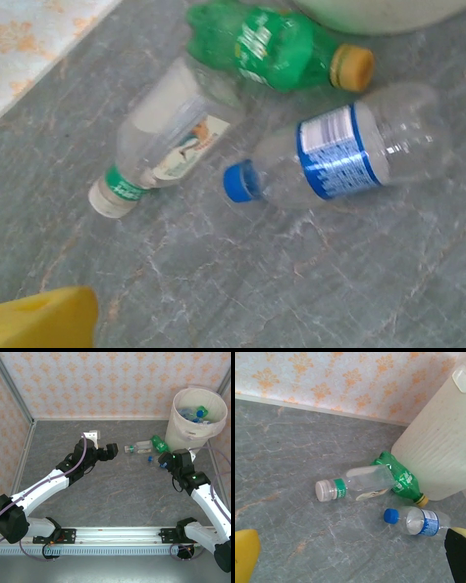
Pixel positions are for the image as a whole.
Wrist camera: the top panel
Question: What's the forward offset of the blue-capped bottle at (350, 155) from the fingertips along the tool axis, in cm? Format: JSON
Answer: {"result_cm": 13.6}

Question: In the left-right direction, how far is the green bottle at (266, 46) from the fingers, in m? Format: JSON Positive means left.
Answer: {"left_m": 0.018}

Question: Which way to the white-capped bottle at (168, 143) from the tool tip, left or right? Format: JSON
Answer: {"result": "left"}

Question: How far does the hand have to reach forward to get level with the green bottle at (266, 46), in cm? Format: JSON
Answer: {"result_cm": 21.5}

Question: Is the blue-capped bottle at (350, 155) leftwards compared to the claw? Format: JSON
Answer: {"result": false}

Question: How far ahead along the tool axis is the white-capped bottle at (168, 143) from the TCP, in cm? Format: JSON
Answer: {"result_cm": 20.9}

